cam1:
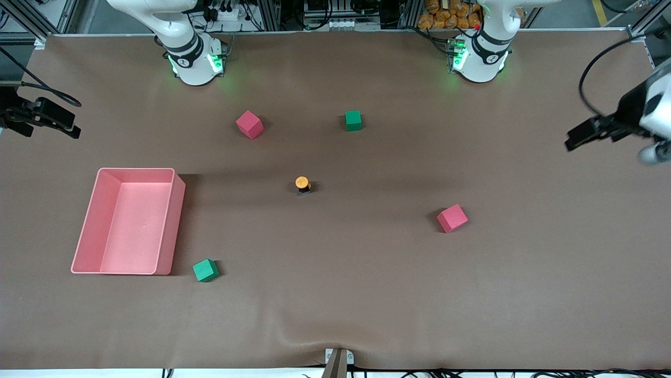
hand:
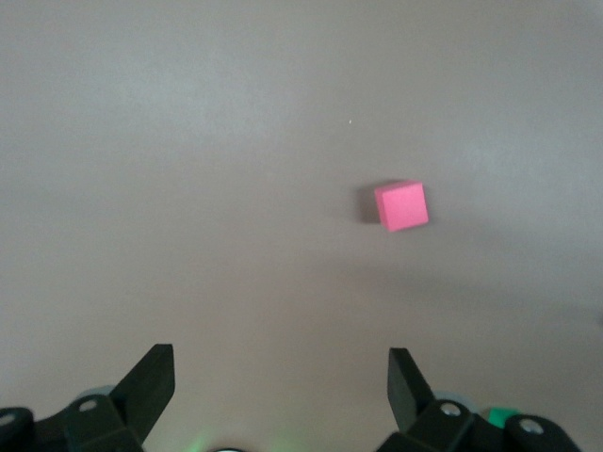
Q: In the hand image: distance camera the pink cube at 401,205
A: around 53.0 cm
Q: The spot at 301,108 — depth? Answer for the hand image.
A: around 55.8 cm
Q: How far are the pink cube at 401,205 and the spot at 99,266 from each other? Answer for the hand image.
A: around 50.3 cm
